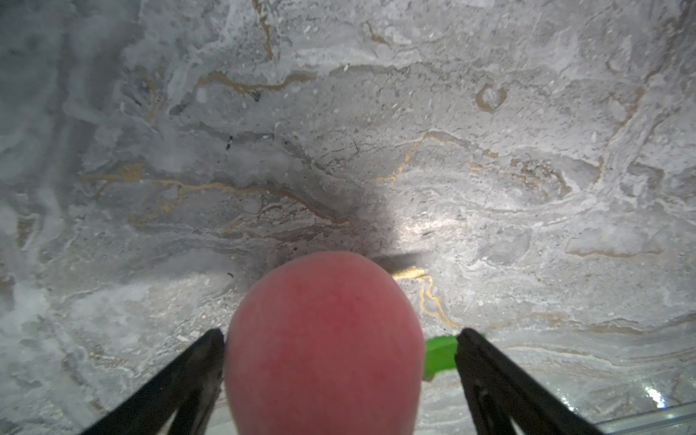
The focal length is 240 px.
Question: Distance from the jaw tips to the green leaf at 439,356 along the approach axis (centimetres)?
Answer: 3.4 centimetres

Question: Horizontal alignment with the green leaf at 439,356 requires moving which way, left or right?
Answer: right

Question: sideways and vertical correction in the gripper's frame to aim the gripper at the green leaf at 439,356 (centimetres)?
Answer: 6.1 centimetres right and 6.0 centimetres down

